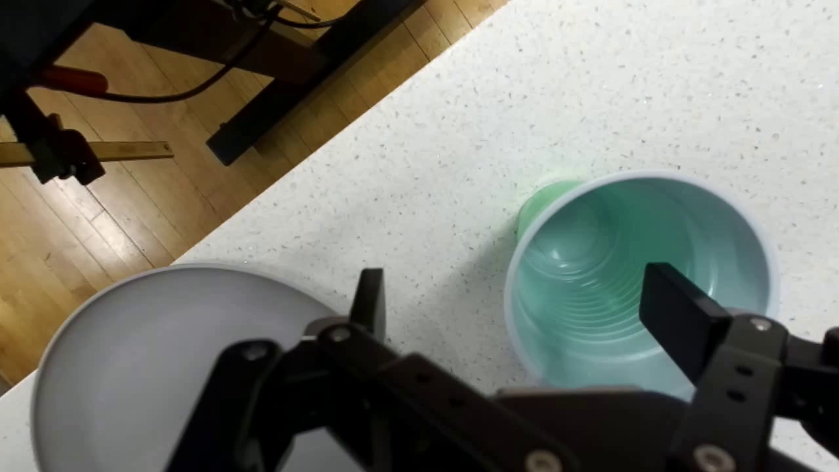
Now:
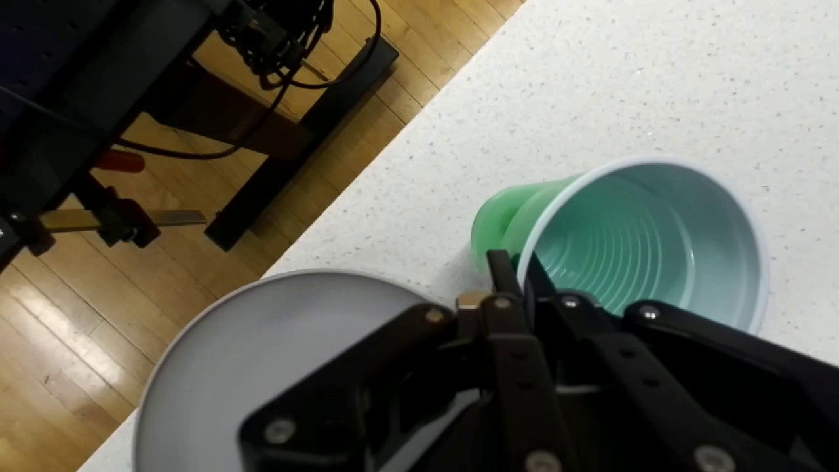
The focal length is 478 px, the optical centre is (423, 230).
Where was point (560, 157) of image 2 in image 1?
[527, 187]
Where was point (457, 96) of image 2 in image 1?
[419, 94]
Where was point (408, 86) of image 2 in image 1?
[440, 20]
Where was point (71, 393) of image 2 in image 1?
[70, 273]
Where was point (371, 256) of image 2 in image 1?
[298, 257]
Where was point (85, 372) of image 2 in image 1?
[84, 256]
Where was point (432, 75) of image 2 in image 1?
[468, 11]
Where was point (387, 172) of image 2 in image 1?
[327, 168]
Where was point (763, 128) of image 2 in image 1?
[776, 195]
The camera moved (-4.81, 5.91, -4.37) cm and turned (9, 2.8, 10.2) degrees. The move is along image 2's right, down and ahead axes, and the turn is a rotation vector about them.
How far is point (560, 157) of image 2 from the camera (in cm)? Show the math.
In image 1: (527, 187)
Lens distortion: small
Corrected for the turn = (527, 187) rotated by (-9, -2.8, -10.2) degrees = (500, 246)
Parallax in y = 246 − 157 = 89 px
Pixels from centre = 246 − 230 = 16 px
Depth = (focal length × move down − pixels from centre × move ahead) / parallax = (478 × 5.91 − 16 × (-4.37)) / 89 = (2824.98 − (-69.92)) / 89 = 2894.9 / 89 = 32.5 cm
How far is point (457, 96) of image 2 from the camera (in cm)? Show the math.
In image 1: (419, 94)
Lens distortion: small
Corrected for the turn = (419, 94) rotated by (-9, -2.8, -10.2) degrees = (379, 176)
Parallax in y = 176 − 96 = 80 px
Pixels from centre = 176 − 230 = -54 px
Depth = (focal length × move down − pixels from centre × move ahead) / parallax = (478 × 5.91 − (-54) × (-4.37)) / 80 = (2824.98 − 235.98) / 80 = 2589 / 80 = 32.4 cm
